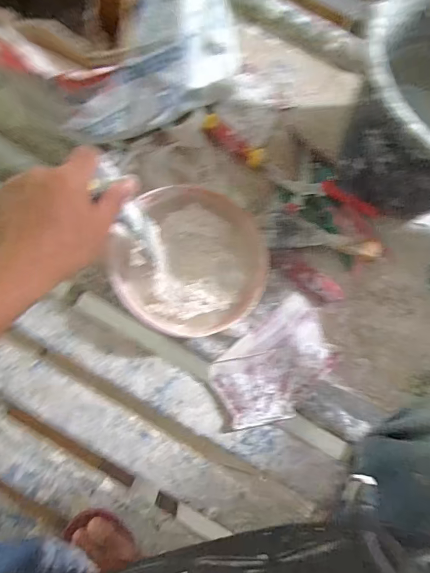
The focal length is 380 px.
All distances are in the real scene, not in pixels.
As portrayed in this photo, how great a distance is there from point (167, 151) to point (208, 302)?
0.759 ft

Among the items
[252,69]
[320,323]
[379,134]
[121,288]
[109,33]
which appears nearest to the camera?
[109,33]

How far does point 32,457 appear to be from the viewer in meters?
0.540

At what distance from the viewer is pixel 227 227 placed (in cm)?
55.6

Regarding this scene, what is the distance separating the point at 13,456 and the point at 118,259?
12.54 inches

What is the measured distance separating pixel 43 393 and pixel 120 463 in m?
0.151

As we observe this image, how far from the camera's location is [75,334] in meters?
0.551

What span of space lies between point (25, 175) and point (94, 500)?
1.501 feet

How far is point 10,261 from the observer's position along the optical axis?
27.6 centimetres

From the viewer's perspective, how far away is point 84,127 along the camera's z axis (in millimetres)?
481

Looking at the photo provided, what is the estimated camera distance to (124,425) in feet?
1.786

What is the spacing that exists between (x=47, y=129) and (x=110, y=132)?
4.05 inches

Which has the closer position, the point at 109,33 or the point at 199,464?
the point at 109,33

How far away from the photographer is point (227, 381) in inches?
21.41

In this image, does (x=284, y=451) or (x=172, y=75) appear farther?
(x=284, y=451)

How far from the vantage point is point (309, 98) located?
23.40 inches

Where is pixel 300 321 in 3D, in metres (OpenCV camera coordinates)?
(0.127, 0.053, 0.564)

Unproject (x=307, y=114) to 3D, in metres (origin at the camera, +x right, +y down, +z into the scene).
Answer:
(0.145, -0.269, 0.591)

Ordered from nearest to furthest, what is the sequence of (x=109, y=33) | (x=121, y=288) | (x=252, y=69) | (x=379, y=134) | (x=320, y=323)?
(x=109, y=33) → (x=379, y=134) → (x=121, y=288) → (x=320, y=323) → (x=252, y=69)

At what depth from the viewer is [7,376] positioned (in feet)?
1.808

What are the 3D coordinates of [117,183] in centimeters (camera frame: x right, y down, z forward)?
(-8.6, -9.0, 33.1)

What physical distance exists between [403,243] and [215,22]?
0.405 metres

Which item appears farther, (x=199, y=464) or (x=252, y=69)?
(x=252, y=69)
